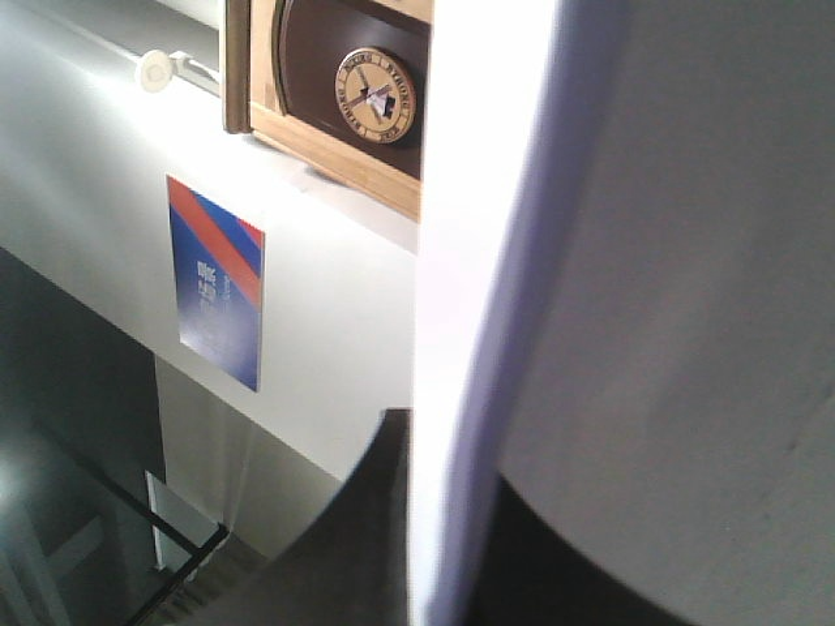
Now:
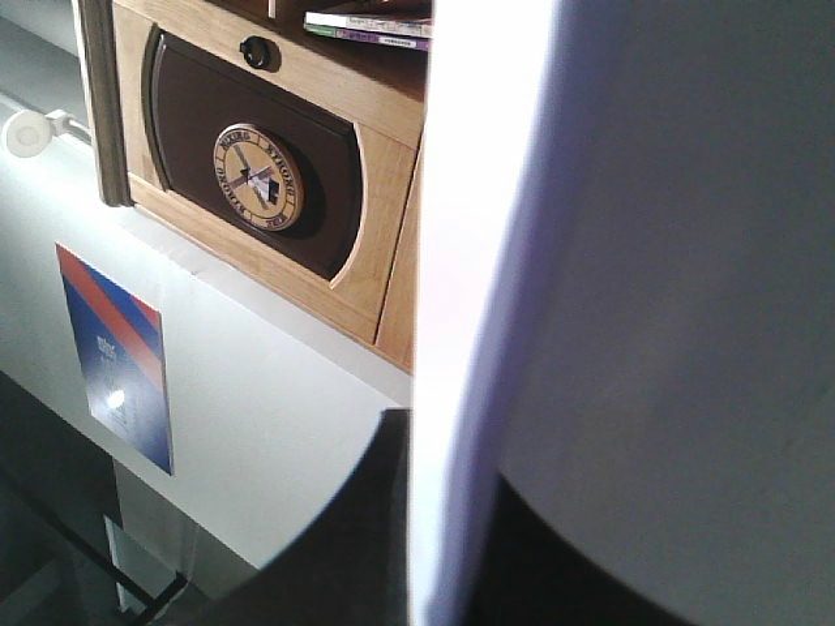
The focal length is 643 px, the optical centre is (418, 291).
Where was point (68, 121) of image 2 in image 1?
[188, 61]
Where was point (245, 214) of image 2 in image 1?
[360, 130]
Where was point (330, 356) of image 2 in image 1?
hidden
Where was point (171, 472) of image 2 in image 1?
[256, 389]
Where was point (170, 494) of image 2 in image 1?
[250, 411]
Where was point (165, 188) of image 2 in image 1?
[283, 113]
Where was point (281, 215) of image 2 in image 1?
[394, 128]
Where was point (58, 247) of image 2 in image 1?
[168, 178]
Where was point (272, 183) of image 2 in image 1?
[388, 99]
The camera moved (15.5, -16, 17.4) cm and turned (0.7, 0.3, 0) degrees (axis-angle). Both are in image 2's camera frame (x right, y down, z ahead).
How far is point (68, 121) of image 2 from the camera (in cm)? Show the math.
In image 1: (188, 61)
Lens distortion: small
Without the rotation = (188, 61) rotated by (-0.7, -0.3, 0) degrees = (185, 69)
Disparity in x = 185 − 68 = 117 px
Pixels from centre = 185 − 418 = -233 px
Depth = (focal length × move right − pixels from centre × move ahead) ÷ disparity = (643 × 15.5 − (-233) × 17.4) ÷ 117 = (9966.5 − (-4054.2)) ÷ 117 = 14020.7 ÷ 117 = 119.8 cm
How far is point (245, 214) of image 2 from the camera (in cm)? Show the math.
In image 1: (360, 130)
Lens distortion: small
Without the rotation = (360, 130) rotated by (-0.7, -0.3, 0) degrees = (357, 138)
Disparity in x = 357 − 245 = 112 px
Pixels from centre = 357 − 418 = -61 px
Depth = (focal length × move right − pixels from centre × move ahead) ÷ disparity = (643 × 15.5 − (-61) × 17.4) ÷ 112 = (9966.5 − (-1061.4)) ÷ 112 = 11027.9 ÷ 112 = 98.5 cm
